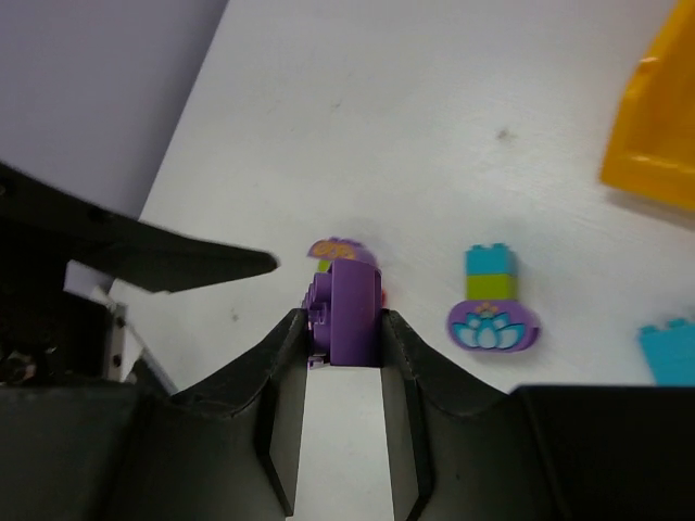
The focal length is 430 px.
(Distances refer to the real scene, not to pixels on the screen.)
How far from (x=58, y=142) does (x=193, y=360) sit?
364 millimetres

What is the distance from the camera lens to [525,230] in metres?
0.338

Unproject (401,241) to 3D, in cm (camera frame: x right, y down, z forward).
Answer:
(5.4, -1.6, 40.0)

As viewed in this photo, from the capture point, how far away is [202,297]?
55.9 centimetres

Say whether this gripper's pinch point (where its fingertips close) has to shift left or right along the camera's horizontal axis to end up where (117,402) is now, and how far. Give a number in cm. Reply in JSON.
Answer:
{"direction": "left", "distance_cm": 1.8}

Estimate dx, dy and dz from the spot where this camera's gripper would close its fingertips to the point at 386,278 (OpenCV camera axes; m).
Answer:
(0.040, -0.002, 0.255)

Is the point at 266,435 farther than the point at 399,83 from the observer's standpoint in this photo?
No

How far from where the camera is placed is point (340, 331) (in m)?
0.124

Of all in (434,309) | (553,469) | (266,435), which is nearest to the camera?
(553,469)

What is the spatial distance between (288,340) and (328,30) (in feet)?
1.563

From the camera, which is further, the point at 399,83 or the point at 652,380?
the point at 399,83

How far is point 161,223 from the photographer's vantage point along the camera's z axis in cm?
64.1

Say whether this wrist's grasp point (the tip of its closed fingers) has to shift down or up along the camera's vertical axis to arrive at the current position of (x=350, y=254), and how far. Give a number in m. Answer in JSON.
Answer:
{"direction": "up", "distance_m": 0.025}

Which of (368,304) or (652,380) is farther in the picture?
(652,380)

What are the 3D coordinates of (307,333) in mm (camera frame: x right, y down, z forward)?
(-11, 23, 133)

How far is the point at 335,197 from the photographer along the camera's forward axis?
452 mm

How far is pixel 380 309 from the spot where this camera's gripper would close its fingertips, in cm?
1.9

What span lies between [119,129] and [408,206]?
19.30 inches

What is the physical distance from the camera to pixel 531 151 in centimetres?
34.3

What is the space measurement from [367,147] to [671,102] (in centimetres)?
24.9

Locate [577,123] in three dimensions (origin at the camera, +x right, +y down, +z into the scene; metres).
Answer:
(0.180, -0.104, 0.326)

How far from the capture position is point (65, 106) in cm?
58.1

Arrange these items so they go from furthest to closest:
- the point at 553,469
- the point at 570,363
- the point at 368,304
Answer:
the point at 570,363 → the point at 368,304 → the point at 553,469

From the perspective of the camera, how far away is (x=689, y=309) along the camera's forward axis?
273 millimetres

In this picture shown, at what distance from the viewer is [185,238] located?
0.644 feet

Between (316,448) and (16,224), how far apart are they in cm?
34.7

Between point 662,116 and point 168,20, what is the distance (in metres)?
0.629
